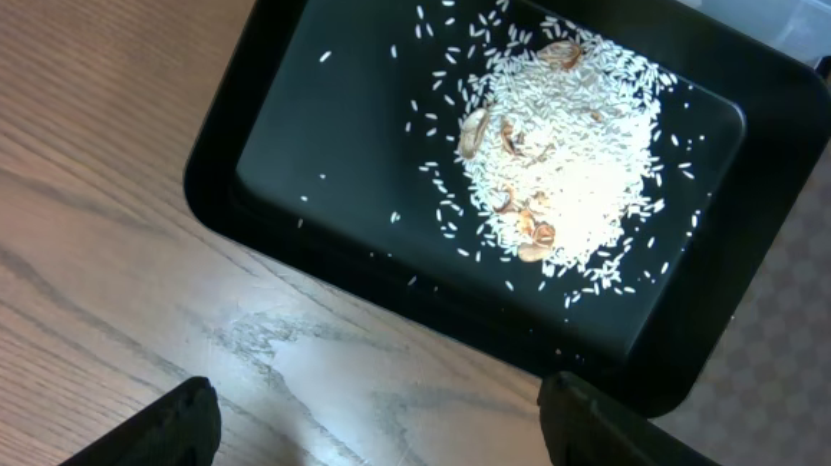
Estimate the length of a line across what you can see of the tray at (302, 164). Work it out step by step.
Physical size ≈ 27.1 cm
Edges: (246, 25), (763, 257)
Size in pixels = √((763 - 246)² + (257 - 25)²) = 567 px
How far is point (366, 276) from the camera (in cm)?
25.7
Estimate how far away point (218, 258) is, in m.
0.26
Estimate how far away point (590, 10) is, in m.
0.24
